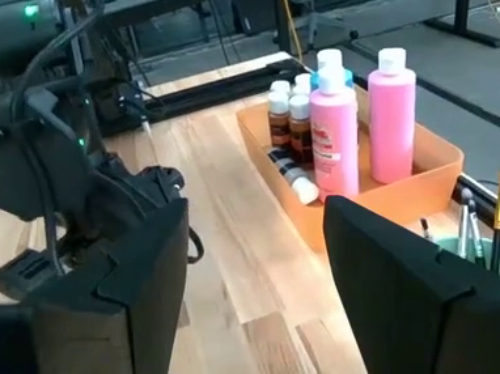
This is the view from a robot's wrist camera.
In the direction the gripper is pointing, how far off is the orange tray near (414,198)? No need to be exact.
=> Approx. 292 millimeters
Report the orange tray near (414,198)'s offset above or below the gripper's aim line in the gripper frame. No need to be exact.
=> Down 156 millimeters
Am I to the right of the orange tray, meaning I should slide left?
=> Nope
